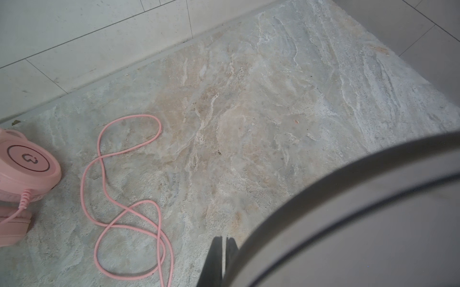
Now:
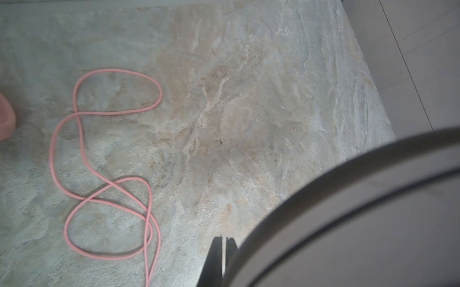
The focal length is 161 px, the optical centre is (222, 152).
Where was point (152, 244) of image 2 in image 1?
[167, 262]
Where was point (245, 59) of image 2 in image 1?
[231, 75]
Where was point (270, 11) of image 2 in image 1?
[247, 28]
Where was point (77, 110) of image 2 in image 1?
[100, 155]
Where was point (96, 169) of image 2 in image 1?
[116, 199]
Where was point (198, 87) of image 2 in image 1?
[192, 111]
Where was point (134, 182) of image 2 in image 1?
[146, 205]
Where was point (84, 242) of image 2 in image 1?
[110, 265]
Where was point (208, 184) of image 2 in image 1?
[213, 195]
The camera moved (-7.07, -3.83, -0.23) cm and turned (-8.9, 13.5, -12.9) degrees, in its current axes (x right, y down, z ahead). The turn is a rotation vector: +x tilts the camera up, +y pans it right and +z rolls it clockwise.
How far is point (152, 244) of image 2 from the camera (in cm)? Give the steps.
Match in image 1: (167, 262)
Lens distortion: small, but non-square pixels can throw off triangulation
Depth by eye: about 25.1 cm
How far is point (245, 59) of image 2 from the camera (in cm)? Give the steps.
Match in image 1: (231, 75)
Lens distortion: small, but non-square pixels can throw off triangulation
Depth by eye: about 35.0 cm
